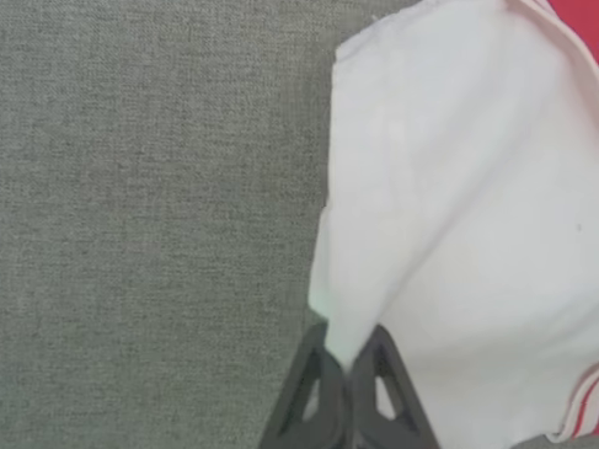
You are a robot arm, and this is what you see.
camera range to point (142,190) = 0.189 m.
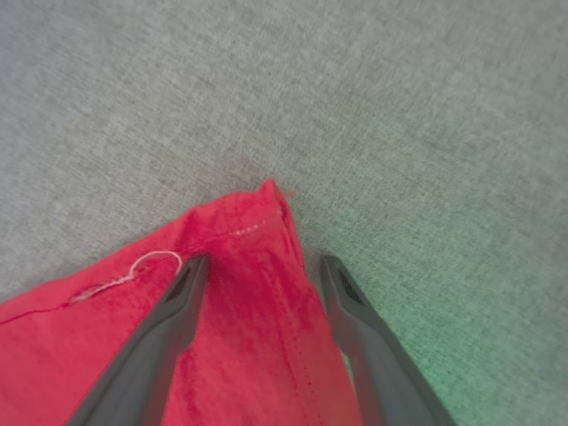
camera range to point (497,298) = 0.100 m.
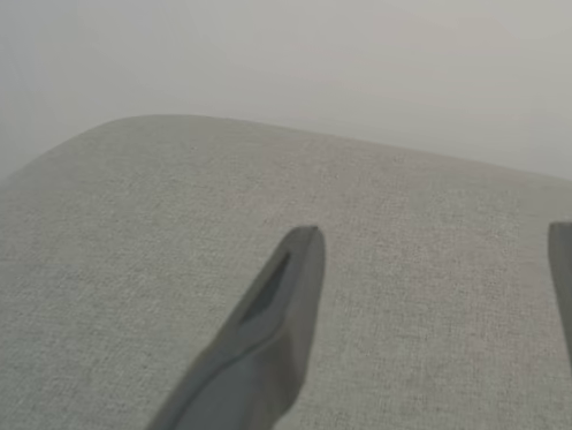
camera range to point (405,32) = 0.594 m.
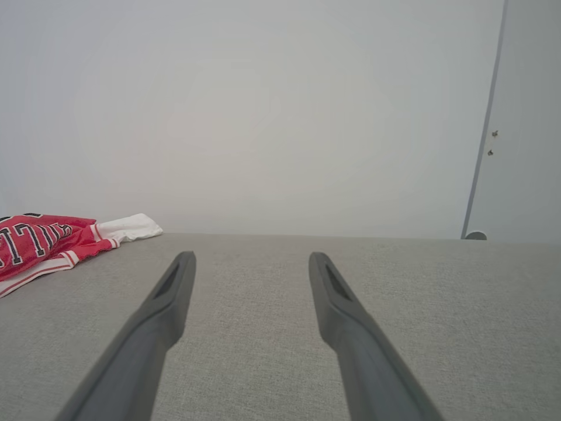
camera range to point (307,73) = 0.569 m.
